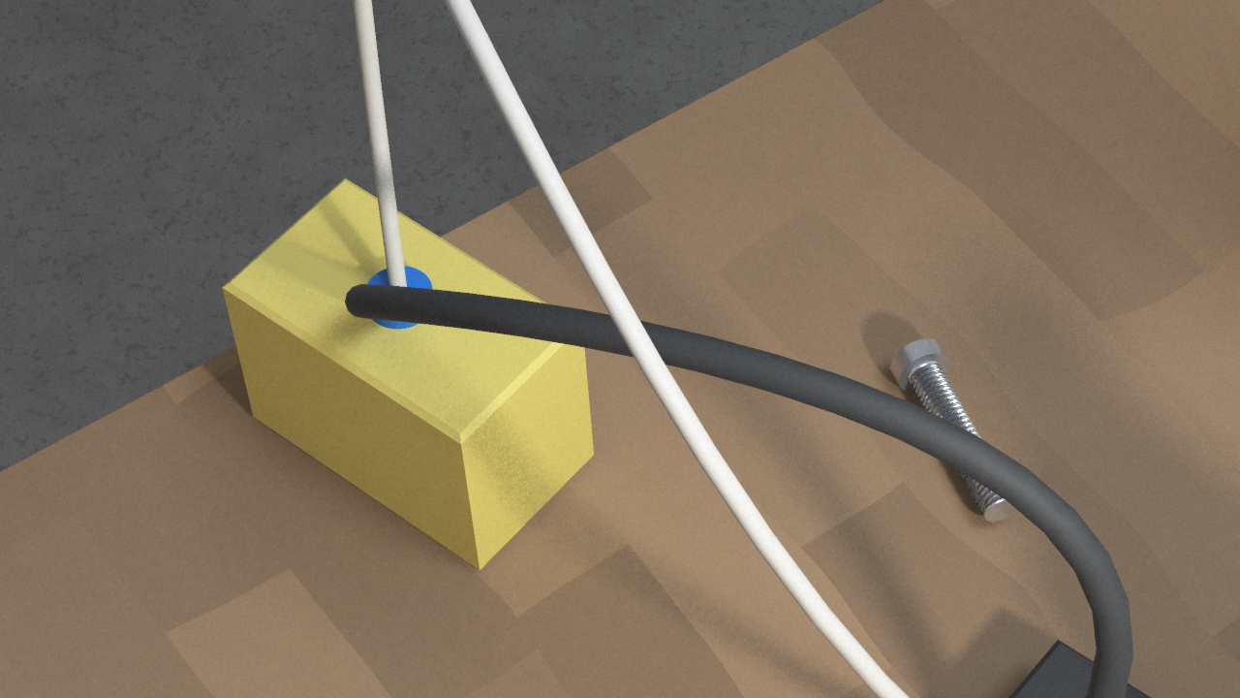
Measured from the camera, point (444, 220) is 218.1 cm away.
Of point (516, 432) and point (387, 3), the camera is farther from point (387, 3).
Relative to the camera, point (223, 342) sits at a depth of 211.9 cm.
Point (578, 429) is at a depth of 93.5 cm.
